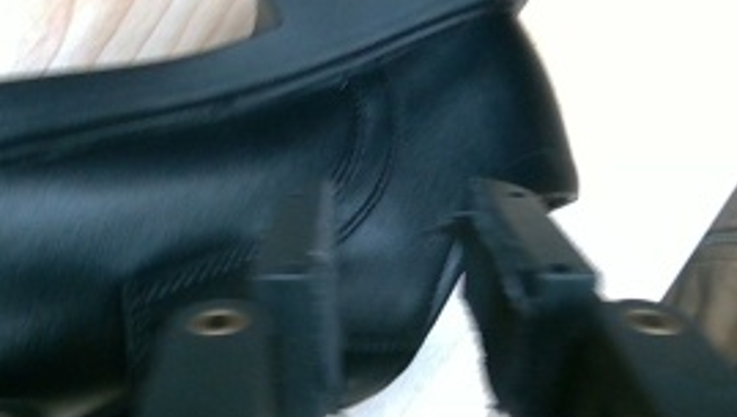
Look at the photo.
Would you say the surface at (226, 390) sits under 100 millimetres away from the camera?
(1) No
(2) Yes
(2) Yes
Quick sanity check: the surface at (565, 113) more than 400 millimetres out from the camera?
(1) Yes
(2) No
(2) No
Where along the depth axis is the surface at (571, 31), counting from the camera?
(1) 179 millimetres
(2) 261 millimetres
(2) 261 millimetres
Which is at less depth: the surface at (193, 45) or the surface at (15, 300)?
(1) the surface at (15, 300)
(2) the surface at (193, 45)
(1) the surface at (15, 300)
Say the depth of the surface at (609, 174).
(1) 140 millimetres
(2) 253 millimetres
(2) 253 millimetres
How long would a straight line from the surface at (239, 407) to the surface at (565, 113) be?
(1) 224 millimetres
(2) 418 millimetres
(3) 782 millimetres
(1) 224 millimetres
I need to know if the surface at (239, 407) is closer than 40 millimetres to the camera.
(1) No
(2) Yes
(1) No
